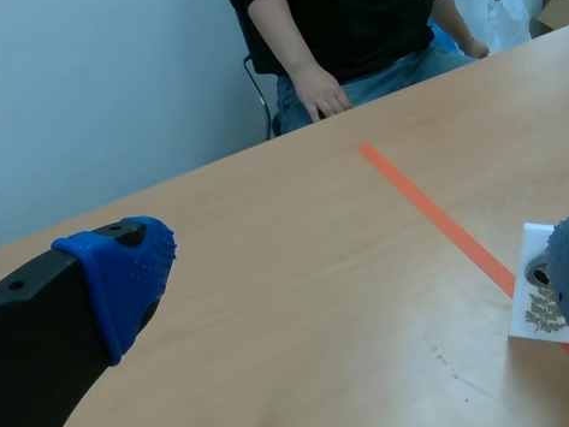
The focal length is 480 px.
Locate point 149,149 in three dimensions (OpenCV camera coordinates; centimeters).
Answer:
(-29.0, -13.8, 105.3)

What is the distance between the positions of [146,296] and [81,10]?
907 millimetres

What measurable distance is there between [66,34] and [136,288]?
90.3cm

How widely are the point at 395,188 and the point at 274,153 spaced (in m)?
0.185

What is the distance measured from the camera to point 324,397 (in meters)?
0.372

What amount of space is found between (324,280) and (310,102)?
0.492 metres

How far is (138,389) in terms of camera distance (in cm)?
41.7

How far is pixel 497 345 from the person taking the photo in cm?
36.9

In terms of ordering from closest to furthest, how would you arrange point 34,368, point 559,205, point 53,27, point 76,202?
point 34,368
point 559,205
point 53,27
point 76,202

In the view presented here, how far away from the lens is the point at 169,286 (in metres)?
0.502

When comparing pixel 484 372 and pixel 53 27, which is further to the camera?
pixel 53 27

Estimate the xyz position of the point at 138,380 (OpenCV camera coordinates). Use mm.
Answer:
(-127, 147, 423)

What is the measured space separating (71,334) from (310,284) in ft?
1.266

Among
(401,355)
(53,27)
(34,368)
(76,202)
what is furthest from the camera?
(76,202)

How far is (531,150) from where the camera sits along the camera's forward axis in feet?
1.776

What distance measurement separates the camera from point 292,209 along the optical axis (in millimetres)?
554

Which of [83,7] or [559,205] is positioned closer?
[559,205]

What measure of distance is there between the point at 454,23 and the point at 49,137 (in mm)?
956

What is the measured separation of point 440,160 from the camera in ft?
1.851

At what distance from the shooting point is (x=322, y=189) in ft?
1.868

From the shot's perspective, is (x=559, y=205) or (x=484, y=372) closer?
(x=484, y=372)

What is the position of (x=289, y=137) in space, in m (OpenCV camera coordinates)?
(0.008, -0.107, 0.674)

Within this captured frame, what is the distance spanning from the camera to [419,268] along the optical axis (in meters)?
0.447
